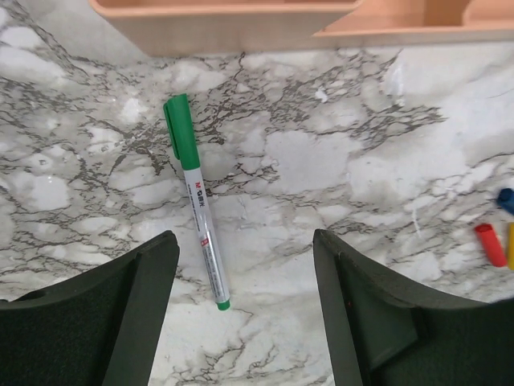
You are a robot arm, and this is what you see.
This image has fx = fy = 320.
Where should a robot be, right or left of the green cap at (x=177, y=112), to push it away from the side edge of the picture it's nearest?
=> left
To push the green cap at (x=177, y=112) off the nearer of the photo's left and right edges, which side of it do I poke, right or left?
=> right
